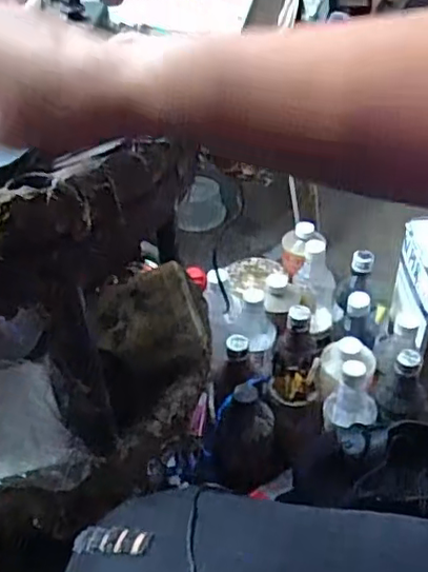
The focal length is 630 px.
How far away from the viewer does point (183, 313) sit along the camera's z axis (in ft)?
2.097

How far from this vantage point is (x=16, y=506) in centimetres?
53.3

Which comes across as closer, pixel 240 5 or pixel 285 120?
pixel 285 120

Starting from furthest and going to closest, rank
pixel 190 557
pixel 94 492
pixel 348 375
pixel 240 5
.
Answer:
1. pixel 240 5
2. pixel 348 375
3. pixel 94 492
4. pixel 190 557

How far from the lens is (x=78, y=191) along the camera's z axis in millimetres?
396

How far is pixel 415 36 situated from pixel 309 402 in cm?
58.3

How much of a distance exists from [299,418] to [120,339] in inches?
11.63

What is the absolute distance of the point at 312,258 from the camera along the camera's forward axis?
37.49 inches

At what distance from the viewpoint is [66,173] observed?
397 millimetres

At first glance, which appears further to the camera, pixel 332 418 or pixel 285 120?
pixel 332 418

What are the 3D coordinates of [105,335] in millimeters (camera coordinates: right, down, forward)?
(-106, 49, 635)

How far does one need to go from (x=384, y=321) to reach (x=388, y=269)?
13.7 centimetres

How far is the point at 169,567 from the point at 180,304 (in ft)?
1.091

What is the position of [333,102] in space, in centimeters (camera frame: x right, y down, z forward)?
(5.8, -8.8, 30.2)

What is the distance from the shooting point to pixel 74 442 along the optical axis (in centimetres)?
50.1

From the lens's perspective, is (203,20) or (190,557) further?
(203,20)

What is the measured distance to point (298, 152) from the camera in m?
0.319

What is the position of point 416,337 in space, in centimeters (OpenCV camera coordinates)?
(28.0, 7.1, 84.9)

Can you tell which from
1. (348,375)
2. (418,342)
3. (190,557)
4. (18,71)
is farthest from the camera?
(418,342)

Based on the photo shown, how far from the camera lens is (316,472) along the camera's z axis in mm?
733

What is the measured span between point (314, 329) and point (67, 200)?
688 millimetres

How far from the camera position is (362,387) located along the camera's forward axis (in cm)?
77.2

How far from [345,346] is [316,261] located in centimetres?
17.7
